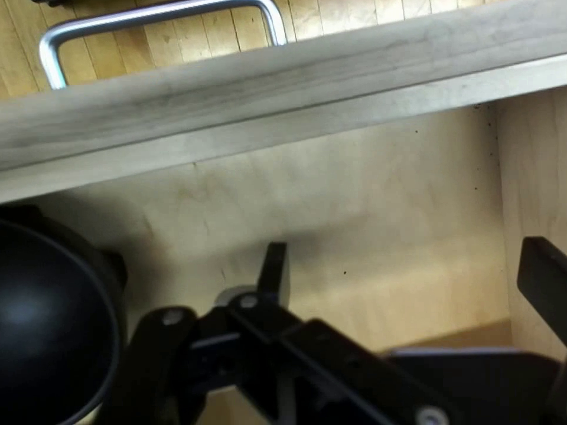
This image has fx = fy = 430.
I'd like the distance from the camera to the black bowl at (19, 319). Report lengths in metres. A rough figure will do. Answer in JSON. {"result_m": 0.26}
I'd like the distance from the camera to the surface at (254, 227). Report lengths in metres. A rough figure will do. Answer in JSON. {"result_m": 0.26}
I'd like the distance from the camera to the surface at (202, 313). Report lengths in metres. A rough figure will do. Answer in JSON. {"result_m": 0.28}
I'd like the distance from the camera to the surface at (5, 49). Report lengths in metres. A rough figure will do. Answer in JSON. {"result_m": 0.89}
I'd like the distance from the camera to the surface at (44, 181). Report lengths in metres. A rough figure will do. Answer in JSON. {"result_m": 0.16}
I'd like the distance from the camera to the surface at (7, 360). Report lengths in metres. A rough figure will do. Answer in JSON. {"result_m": 0.26}
